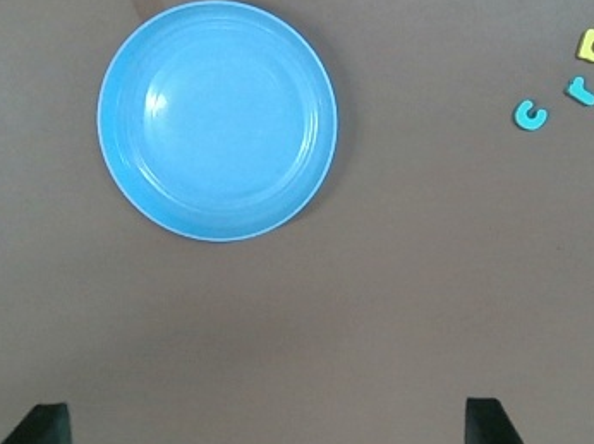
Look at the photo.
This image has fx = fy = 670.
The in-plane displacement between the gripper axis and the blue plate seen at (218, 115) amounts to 0.071 m left and 0.069 m up.
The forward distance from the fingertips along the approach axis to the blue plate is 0.406 m.
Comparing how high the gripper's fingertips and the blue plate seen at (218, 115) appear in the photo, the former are lower.
